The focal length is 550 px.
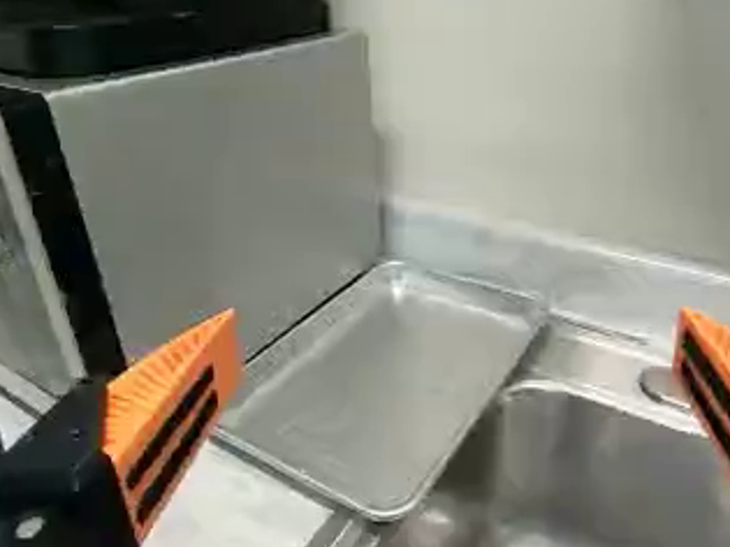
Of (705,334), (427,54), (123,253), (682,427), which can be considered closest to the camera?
(705,334)

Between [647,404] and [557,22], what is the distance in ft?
1.305

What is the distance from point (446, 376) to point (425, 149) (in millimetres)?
292

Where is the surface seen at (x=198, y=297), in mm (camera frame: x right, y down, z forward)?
(-142, 19, 519)

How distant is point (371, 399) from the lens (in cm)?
57.0

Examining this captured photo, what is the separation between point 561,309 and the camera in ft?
2.147

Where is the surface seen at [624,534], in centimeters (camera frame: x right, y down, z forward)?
(26.1, 26.1, 55.9)

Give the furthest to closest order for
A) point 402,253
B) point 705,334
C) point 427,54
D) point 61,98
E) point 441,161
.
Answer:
point 402,253 > point 441,161 > point 427,54 > point 61,98 > point 705,334

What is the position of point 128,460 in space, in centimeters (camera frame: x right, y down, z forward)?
(-5.0, 4.0, 13.7)

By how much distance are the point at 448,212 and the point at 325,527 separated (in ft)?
1.294

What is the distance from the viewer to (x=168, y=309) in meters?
0.499

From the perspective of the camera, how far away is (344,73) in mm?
586

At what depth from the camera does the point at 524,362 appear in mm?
592

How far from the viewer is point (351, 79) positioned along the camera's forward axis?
0.598 m

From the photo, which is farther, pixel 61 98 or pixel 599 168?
pixel 599 168

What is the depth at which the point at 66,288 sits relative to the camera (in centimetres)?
42.6

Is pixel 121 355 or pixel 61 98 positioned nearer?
pixel 61 98

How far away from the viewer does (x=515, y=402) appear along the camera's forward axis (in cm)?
56.3

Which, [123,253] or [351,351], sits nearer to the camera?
[123,253]

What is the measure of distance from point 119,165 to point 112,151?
0.038 feet

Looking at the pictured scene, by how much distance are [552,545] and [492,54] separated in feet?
1.766

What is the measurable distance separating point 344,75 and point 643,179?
13.57 inches

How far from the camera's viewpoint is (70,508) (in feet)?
0.413
